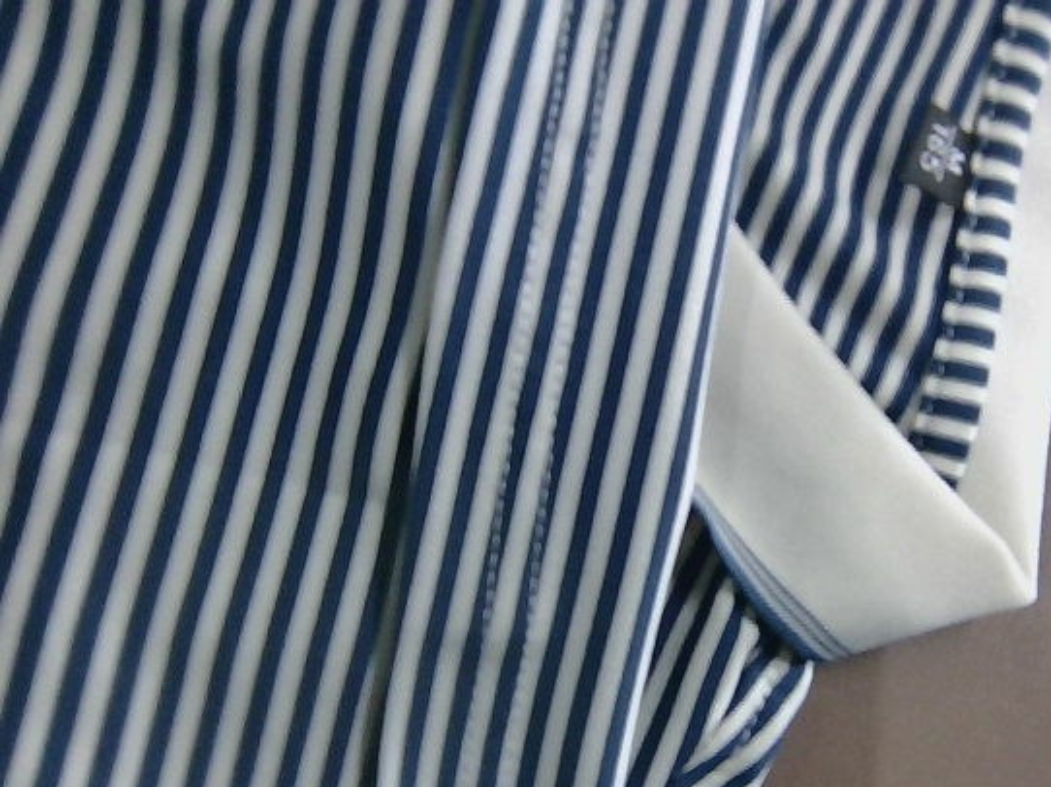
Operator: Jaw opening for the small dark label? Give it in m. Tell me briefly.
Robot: The real-world width of the small dark label is close to 0.01 m.
